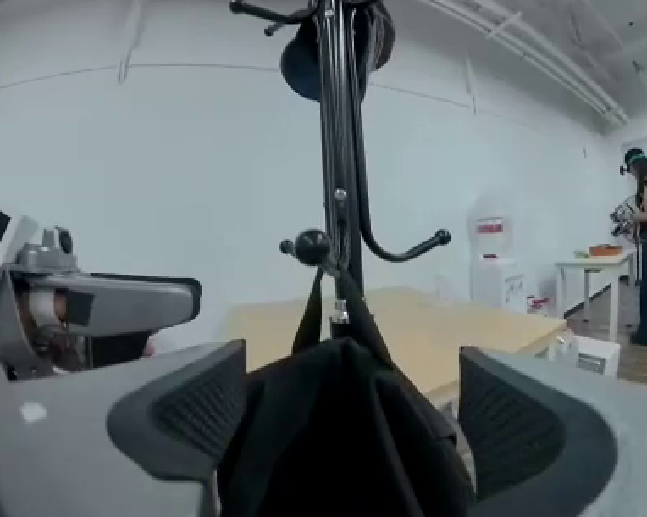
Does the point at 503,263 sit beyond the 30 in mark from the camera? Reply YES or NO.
YES
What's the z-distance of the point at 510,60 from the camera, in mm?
1808
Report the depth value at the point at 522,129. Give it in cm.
183.4
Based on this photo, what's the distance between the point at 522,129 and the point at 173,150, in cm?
286.8
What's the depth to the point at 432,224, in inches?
62.7
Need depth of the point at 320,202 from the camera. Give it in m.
1.393
